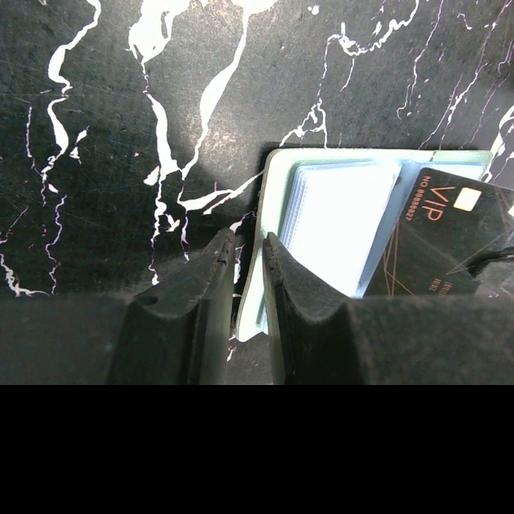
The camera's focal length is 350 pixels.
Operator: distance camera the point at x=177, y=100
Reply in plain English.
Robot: Its depth is about 116 mm.
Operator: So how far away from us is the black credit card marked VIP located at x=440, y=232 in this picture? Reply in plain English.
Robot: The camera is 176 mm from the black credit card marked VIP located at x=440, y=232.
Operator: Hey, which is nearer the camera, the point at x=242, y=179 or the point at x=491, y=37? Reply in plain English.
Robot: The point at x=242, y=179.
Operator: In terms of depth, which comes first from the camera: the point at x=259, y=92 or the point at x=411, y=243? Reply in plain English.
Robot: The point at x=259, y=92, it seems.
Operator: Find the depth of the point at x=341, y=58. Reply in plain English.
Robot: About 138 mm from the camera.
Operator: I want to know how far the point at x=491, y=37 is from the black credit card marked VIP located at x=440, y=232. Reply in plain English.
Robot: About 100 mm.
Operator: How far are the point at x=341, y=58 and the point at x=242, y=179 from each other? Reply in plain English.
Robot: That's roughly 62 mm.
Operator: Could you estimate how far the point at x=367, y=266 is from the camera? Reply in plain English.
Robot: Close to 190 mm.
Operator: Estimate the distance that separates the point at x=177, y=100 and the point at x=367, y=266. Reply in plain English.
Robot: It's about 135 mm.
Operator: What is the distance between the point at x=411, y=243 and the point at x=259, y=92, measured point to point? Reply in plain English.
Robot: Around 115 mm, point to point.
